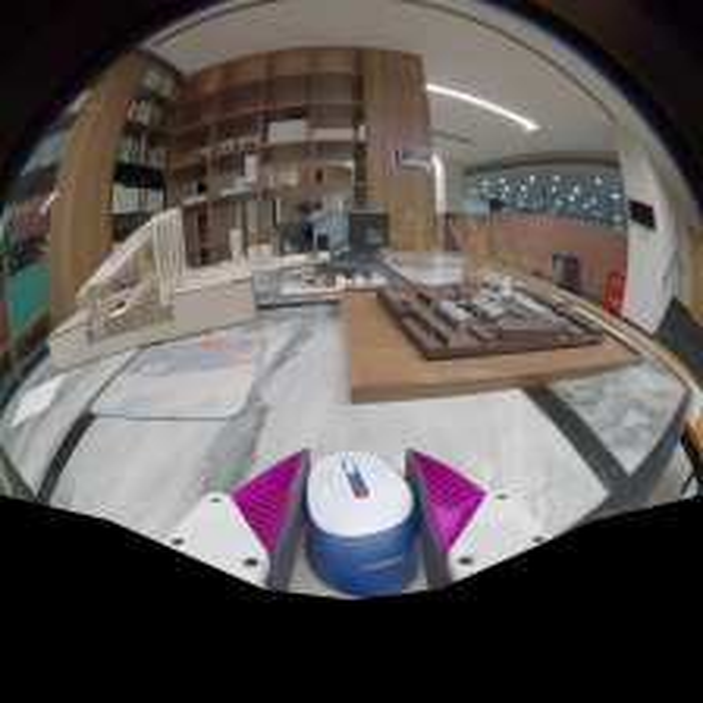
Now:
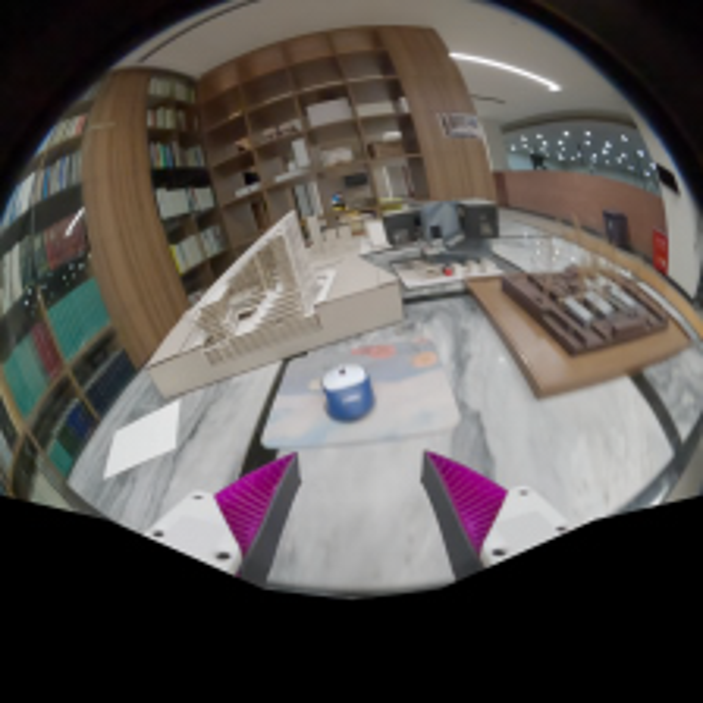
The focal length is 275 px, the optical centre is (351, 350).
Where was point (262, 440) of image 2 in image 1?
[91, 407]
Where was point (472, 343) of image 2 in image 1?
[307, 343]
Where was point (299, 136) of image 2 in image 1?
[253, 152]
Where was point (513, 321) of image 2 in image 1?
[368, 325]
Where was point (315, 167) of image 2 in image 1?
[261, 186]
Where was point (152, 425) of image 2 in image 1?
[43, 390]
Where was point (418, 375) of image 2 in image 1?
[232, 367]
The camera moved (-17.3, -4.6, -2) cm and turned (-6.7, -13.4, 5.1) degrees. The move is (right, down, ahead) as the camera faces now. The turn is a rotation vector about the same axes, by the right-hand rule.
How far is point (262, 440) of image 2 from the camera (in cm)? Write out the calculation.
In image 1: (91, 407)
Lens distortion: too large to triangulate
Depth by eye: about 34.5 cm
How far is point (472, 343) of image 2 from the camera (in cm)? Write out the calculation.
In image 1: (307, 343)
Lens distortion: too large to triangulate
Depth by eye: about 43.1 cm
